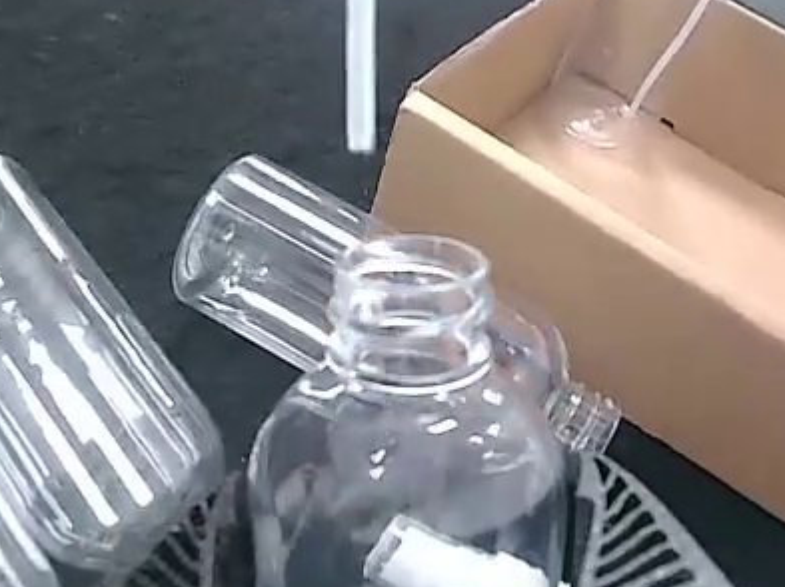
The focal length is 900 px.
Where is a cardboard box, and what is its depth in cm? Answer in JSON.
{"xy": [770, 268], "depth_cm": 31.3}
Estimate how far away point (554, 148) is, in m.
0.32
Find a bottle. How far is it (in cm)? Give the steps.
Pixel: (406, 482)
Endpoints: (254, 536), (562, 536)
Apparent size = 562 - 254 = 308 px
Actual size ~ 4.0 cm
Depth = focal length * actual size / apparent size = 900 * 4.0 / 308 = 11.7 cm
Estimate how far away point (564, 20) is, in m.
0.33
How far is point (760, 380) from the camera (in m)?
0.23
